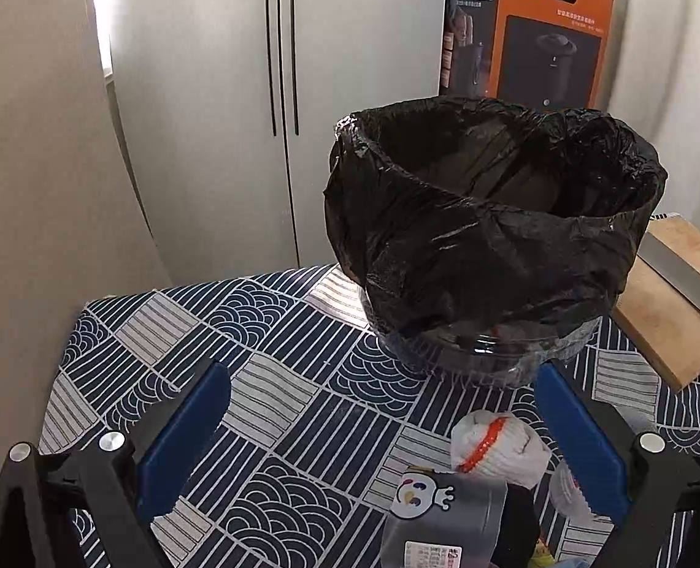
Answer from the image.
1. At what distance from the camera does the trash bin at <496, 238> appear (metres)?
0.170 m
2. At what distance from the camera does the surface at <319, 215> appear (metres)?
1.265 m
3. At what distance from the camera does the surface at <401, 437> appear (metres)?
0.273 m
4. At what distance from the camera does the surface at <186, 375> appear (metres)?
0.314 m
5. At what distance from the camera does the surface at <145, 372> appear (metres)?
0.315 m
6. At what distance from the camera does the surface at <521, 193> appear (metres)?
0.376 m
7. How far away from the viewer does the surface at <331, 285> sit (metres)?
0.400 m
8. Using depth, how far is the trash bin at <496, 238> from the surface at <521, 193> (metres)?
0.250 m
